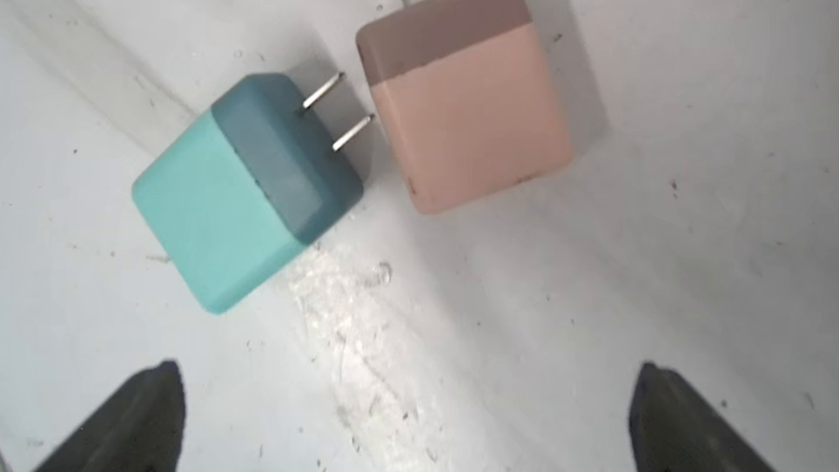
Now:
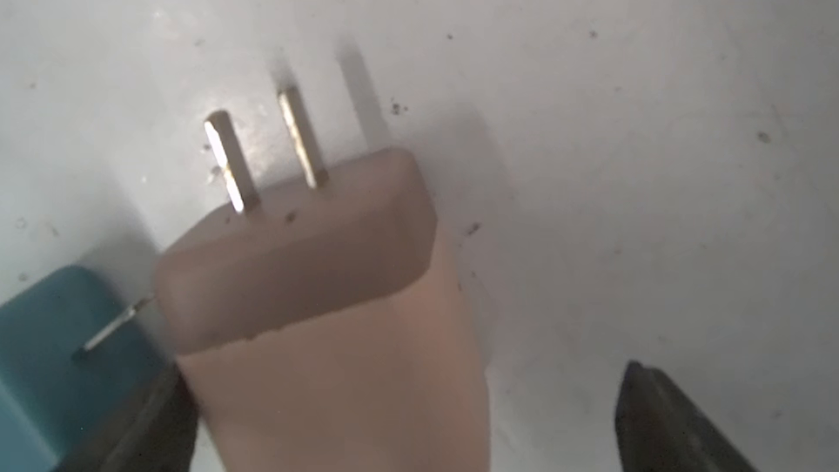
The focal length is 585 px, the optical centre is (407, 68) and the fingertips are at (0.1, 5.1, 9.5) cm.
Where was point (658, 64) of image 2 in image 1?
out of view
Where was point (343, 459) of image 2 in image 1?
[482, 143]
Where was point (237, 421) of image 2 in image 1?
[412, 126]
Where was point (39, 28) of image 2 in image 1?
out of view
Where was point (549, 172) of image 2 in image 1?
out of view
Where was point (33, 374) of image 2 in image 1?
[280, 113]
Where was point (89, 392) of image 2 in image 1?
[308, 134]
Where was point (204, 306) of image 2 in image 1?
[391, 51]
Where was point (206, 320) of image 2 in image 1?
[393, 58]
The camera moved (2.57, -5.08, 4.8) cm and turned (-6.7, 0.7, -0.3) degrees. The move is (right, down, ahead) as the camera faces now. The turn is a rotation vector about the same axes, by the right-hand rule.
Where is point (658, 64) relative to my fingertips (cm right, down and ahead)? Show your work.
In image 1: out of view, so can't triangulate
Estimated depth ≈ 9.6 cm
Right of the camera = (x − centre x) × depth / focal length = (658 − 407) × 9.6 / 585 = 4.1 cm
Down from the camera = (y − centre y) × depth / focal length = (64 − 68) × 9.6 / 585 = -0.1 cm
From the fingertips = (right, down, depth) − fingertips = (4.1, -0.1, 9.6) − (0.1, 5.1, 9.5) = (4.0, -5.2, 0.1) cm
Between the fingers? no
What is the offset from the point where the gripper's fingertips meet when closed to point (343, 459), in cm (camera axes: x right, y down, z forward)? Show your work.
In image 1: (482, 143)
Lens distortion: small
With the camera's turn undone = (482, 143) rotated by (6.7, -0.7, 0.3) degrees = (474, 74)
Disparity in y = 74 − 459 = -385 px
Pixels from centre = 74 − 68 = 6 px
Depth = (focal length × move down − pixels from centre × move ahead) / disparity = (585 × (-5.08) − 6 × 4.8) / (-385) = (-2971.8 − 28.8) / (-385) = -3000.6 / (-385) = 7.8 cm
Right of the camera ≈ -0.9 cm
Down from the camera ≈ 4.9 cm
From the fingertips = (right, down, depth) − fingertips = (-0.9, 4.9, 7.8) − (0.1, 5.1, 9.5) = (-1.0, -0.2, -1.7) cm
Between the fingers? yes
